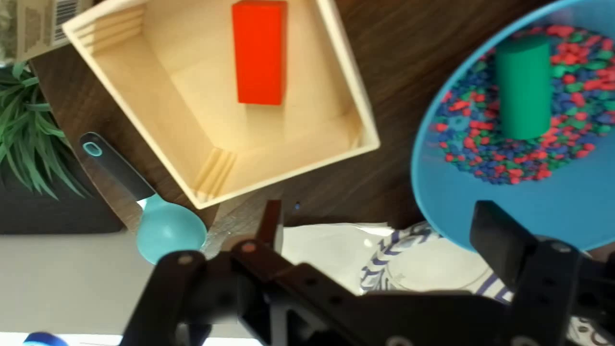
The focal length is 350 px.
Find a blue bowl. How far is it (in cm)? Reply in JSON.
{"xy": [562, 205], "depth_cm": 26.2}
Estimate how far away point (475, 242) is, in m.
0.157
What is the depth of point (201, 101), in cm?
26.2
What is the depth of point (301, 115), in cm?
26.6
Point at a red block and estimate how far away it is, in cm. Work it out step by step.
Pixel: (259, 16)
Edge pixels: (235, 52), (286, 52)
Size in the image = 286 - 235 = 51 px
Real size ≈ 3.1 cm
Depth = focal length · real size / size in the image = 350 · 3.1 / 51 = 21.3 cm
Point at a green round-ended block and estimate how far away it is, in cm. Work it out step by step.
Pixel: (522, 54)
Edge pixels: (520, 38), (529, 138)
Size in the image = √((529 - 520)² + (138 - 38)²) = 100 px
Real size ≈ 6.3 cm
Depth = focal length · real size / size in the image = 350 · 6.3 / 100 = 22.1 cm
